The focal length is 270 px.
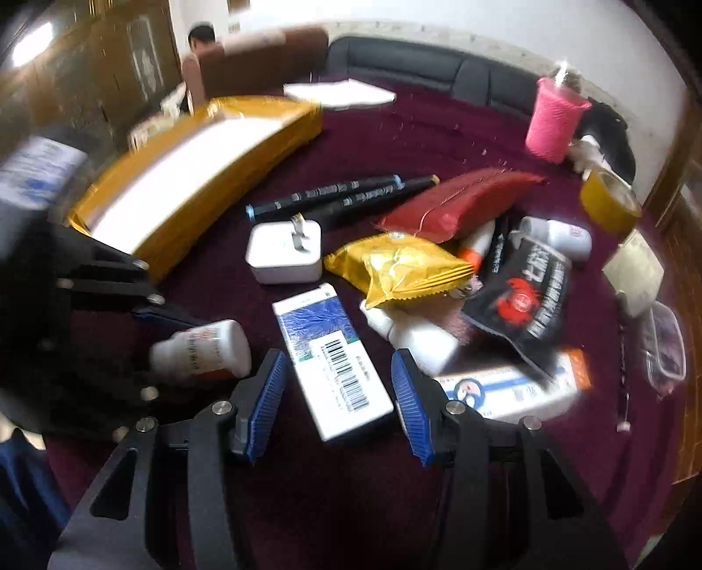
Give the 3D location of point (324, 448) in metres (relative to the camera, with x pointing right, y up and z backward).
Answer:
(-0.007, -0.084, -0.124)

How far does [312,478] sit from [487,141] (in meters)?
0.45

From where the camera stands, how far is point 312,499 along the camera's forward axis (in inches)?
4.22

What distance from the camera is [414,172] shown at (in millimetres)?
264

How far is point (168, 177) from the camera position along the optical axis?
0.29 m

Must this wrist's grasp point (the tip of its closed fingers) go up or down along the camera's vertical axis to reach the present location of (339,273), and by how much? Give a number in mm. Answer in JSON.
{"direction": "up", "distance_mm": 47}

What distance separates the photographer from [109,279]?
0.12 meters

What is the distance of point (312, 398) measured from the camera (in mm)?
110

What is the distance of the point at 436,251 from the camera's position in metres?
0.14

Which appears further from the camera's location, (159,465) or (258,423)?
(258,423)

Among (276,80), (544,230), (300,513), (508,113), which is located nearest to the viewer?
(300,513)

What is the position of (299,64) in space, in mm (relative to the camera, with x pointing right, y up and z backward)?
(-229, 1333, -1191)

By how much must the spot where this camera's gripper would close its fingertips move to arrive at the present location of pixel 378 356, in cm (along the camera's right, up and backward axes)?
(2.3, -0.3, -2.4)

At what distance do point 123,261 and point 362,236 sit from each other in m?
0.17

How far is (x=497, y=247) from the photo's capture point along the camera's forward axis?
18.3 cm

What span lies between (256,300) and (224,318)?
0.03 meters

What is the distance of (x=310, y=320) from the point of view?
132mm

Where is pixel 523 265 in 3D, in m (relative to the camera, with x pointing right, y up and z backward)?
(0.111, 0.014, -0.135)

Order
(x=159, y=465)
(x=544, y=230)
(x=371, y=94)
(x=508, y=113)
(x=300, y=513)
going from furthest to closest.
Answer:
(x=508, y=113), (x=371, y=94), (x=544, y=230), (x=300, y=513), (x=159, y=465)

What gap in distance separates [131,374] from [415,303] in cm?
15.8

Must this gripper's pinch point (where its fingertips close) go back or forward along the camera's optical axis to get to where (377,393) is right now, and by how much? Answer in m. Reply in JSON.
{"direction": "back", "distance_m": 0.019}

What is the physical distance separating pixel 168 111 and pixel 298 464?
108.32 inches

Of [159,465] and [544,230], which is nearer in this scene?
[159,465]

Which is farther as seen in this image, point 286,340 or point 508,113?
point 508,113

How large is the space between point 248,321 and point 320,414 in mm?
87

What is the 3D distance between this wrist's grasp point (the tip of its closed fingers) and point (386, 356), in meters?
0.04

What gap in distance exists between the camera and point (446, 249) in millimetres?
180
